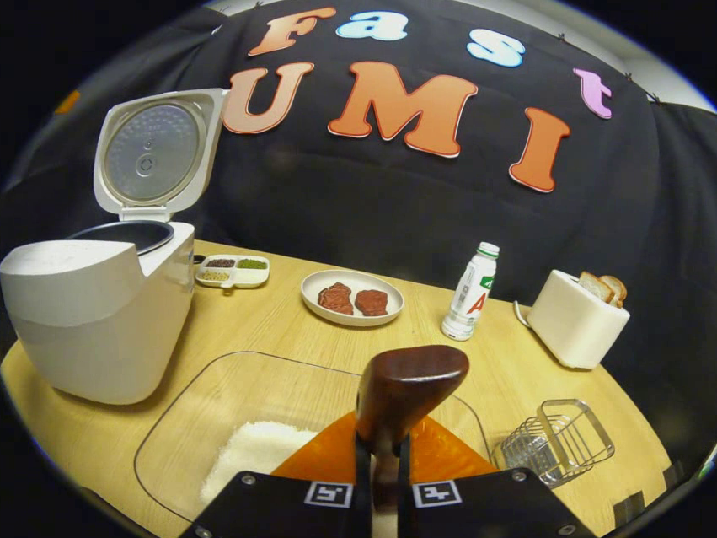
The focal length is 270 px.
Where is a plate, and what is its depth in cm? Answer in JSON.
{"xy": [357, 281], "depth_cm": 62.7}
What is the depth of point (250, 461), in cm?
18.9
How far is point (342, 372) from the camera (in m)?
0.354
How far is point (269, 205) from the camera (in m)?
0.745
